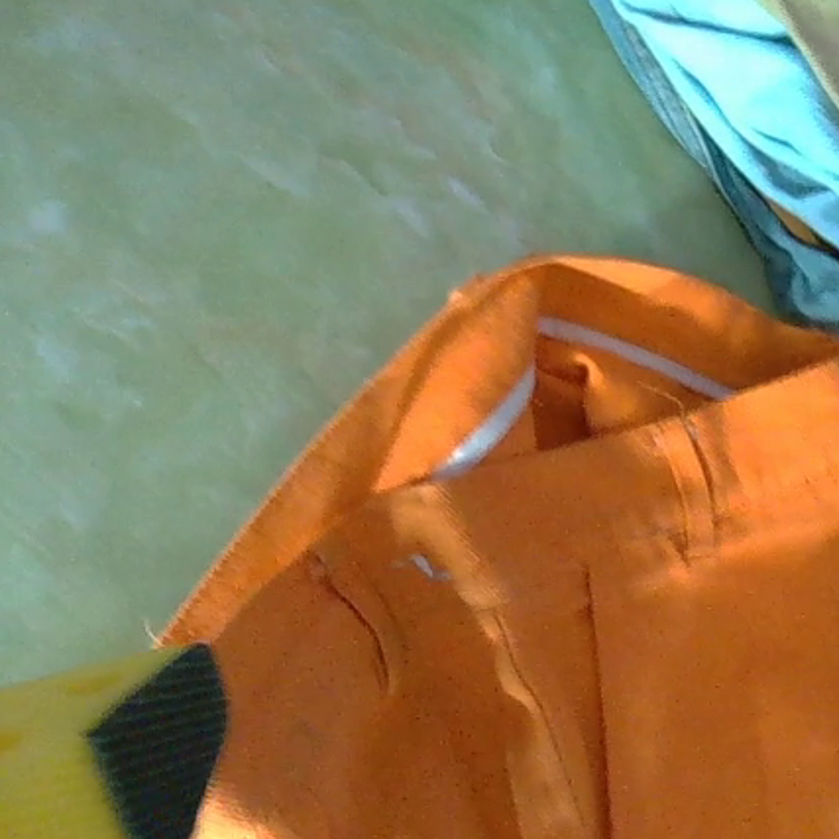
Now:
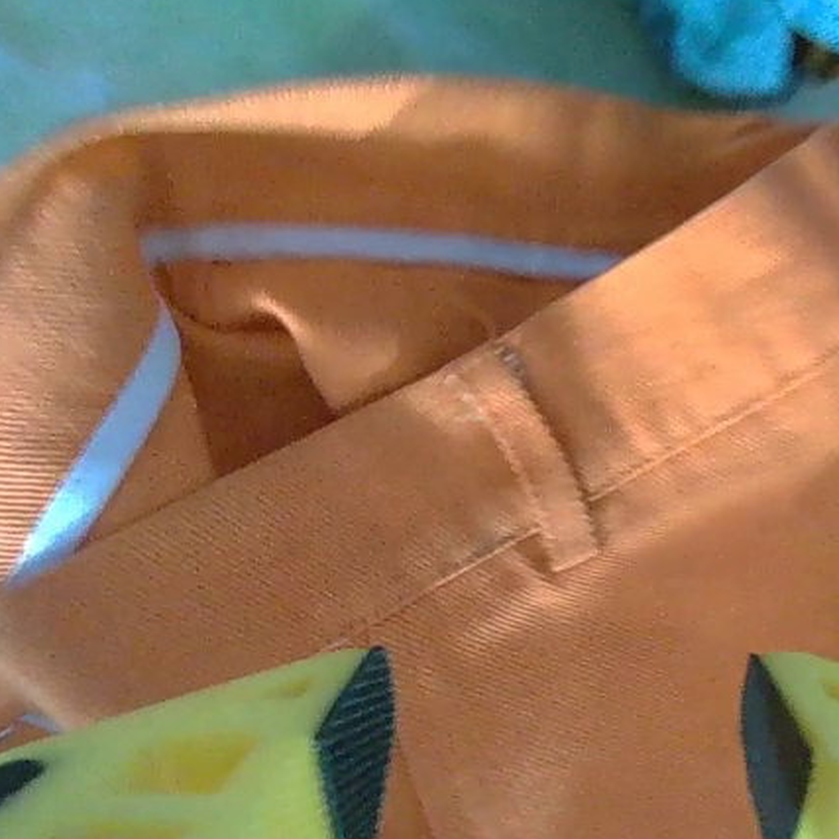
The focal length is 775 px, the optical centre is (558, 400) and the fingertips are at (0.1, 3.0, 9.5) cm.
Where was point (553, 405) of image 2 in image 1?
[706, 458]
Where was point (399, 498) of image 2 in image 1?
[617, 489]
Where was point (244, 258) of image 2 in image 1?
[570, 338]
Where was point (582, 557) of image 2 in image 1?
[705, 551]
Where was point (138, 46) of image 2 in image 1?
[537, 215]
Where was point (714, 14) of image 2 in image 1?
[817, 276]
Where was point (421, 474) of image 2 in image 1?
[631, 479]
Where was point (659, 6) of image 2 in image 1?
[789, 266]
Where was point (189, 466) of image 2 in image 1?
[528, 439]
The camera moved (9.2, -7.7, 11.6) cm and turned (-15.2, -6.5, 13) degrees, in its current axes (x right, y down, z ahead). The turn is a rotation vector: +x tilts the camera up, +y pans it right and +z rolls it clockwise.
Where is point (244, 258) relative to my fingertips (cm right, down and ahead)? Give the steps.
In image 1: (570, 338)
Lens distortion: small
Corrected for the turn = (570, 338) rotated by (15.2, 6.5, -13) degrees = (622, 110)
Shift in x = 622 - 244 = 378 px
Pixels from centre = 622 - 558 = 64 px
Depth = (focal length * move right - pixels from centre * move ahead) / shift = (775 * 9.2 - 64 * 11.6) / 378 = (7130 - 742.4) / 378 = 6387.6 / 378 = 16.9 cm
Right of the camera = (x - centre x) * depth / focal length = (244 - 558) * 16.9 / 775 = -6.8 cm
Down from the camera = (y - centre y) * depth / focal length = (258 - 400) * 16.9 / 775 = -3.1 cm
Offset = (right, down, depth) - fingertips = (-6.8, -3.1, 16.9) - (0.1, 3.0, 9.5) = (-6.9, -6.1, 7.4) cm
Between the fingers? no
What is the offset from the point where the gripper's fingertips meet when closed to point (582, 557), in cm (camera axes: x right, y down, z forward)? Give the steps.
In image 1: (705, 551)
Lens distortion: small
Corrected for the turn = (705, 551) rotated by (15.2, 6.5, -13) degrees = (804, 299)
Shift in y = 299 - 557 = -258 px
Pixels from centre = 299 - 400 = -101 px
Depth = (focal length * move down - pixels from centre * move ahead) / shift = (775 * (-7.7) - (-101) * 11.6) / (-258) = (-5967.5 - (-1171.6)) / (-258) = -4795.9 / (-258) = 18.6 cm
Right of the camera = (x - centre x) * depth / focal length = (582 - 558) * 18.6 / 775 = 0.6 cm
Down from the camera = (y - centre y) * depth / focal length = (557 - 400) * 18.6 / 775 = 3.8 cm
Offset = (right, down, depth) - fingertips = (0.6, 3.8, 18.6) - (0.1, 3.0, 9.5) = (0.5, 0.8, 9.1) cm
Between the fingers? no
